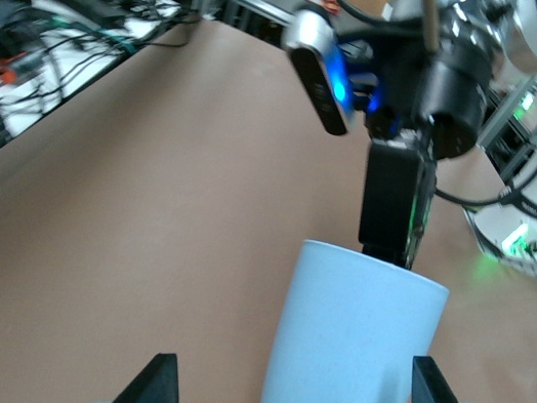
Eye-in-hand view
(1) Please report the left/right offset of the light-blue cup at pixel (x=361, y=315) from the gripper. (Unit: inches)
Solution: 1.1 in to the right
